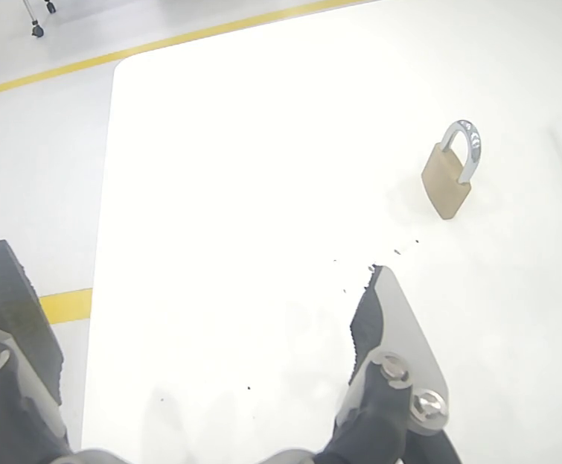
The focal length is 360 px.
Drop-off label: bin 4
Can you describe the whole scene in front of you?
A white surface with a rounded corner fills most of the view, with a single item standing on its right side and a few small dark specks scattered near the middle. My two gripper fingers reach in from the lower part of the picture. Beyond the surface there is a pale floor marked with yellow lines.

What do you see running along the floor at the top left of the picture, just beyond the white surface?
A yellow line

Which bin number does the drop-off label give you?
Bin 4

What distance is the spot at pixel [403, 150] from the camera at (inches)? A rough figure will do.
13in, roughly.

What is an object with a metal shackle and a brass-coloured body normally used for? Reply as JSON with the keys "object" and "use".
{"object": "padlock", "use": "locking things such as gates, lockers or chains"}

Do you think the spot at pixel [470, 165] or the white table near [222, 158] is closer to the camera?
That would be the spot at pixel [470, 165].

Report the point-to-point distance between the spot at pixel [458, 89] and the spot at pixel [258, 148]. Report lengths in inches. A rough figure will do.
approx 8in

